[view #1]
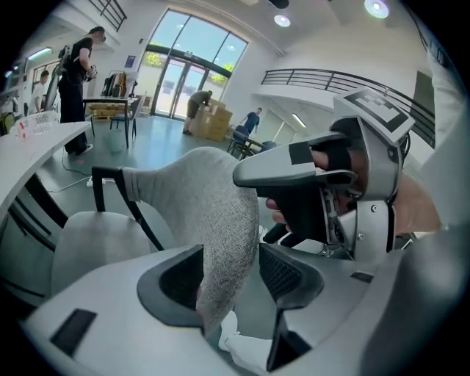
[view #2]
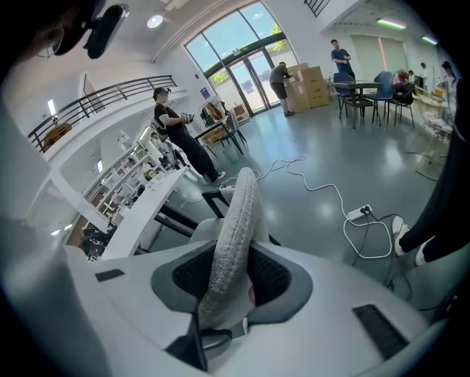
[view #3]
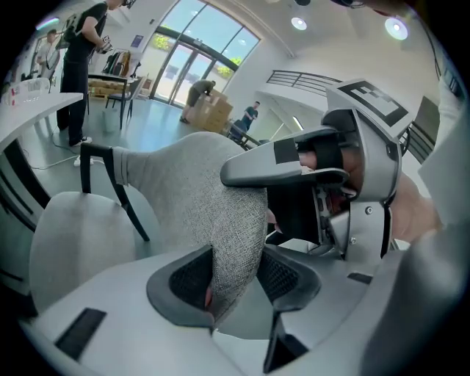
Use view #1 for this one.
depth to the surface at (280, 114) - 4.9 m
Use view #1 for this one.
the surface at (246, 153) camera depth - 2.5 m
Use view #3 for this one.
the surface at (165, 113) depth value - 2.6 m
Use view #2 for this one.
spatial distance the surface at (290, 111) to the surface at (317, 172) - 2.6 m
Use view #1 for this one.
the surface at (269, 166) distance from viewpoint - 0.1 m
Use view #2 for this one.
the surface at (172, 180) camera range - 0.5 m
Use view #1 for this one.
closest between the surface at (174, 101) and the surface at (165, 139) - The surface at (165, 139)
